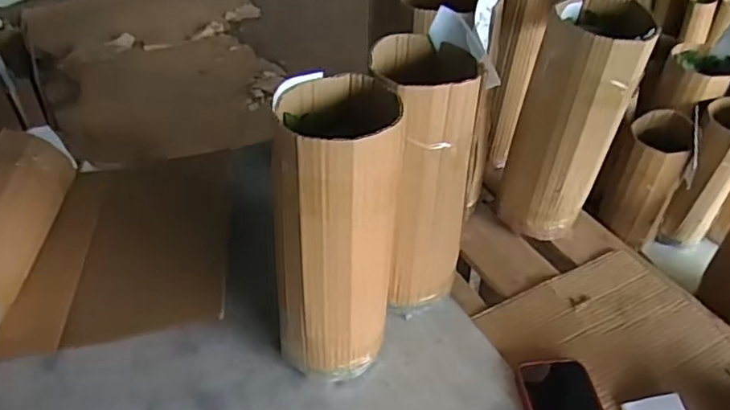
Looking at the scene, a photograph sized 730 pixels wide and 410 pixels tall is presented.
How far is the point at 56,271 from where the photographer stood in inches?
31.11

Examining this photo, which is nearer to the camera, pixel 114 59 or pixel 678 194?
pixel 678 194

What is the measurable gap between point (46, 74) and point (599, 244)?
98.38 inches

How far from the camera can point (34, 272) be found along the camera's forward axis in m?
0.776

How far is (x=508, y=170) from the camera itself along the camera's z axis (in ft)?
2.632

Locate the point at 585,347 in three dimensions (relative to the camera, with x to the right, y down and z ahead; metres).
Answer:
(0.257, 0.166, 0.691)

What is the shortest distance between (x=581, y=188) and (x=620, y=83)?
167 mm

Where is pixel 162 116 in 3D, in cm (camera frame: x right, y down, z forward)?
(-89.0, -39.1, 264.1)

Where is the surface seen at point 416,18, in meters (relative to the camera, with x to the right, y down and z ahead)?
(0.058, -0.207, 0.664)

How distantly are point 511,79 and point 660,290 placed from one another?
1.118ft

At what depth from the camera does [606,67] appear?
61.5 centimetres

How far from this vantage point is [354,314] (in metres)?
0.589

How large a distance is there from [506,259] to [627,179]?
17.26 inches

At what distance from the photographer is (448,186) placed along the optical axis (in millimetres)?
616

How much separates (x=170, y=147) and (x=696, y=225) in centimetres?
211.9

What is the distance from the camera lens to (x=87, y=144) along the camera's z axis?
257.9 centimetres

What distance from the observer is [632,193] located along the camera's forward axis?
1.121 meters

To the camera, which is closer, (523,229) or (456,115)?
(456,115)

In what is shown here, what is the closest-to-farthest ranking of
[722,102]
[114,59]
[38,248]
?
[38,248] < [722,102] < [114,59]

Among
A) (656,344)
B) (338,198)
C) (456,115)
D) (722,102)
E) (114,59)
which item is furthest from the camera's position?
(114,59)

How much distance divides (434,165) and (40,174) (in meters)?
0.572

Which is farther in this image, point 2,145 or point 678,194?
point 678,194

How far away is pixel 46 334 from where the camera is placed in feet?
2.350
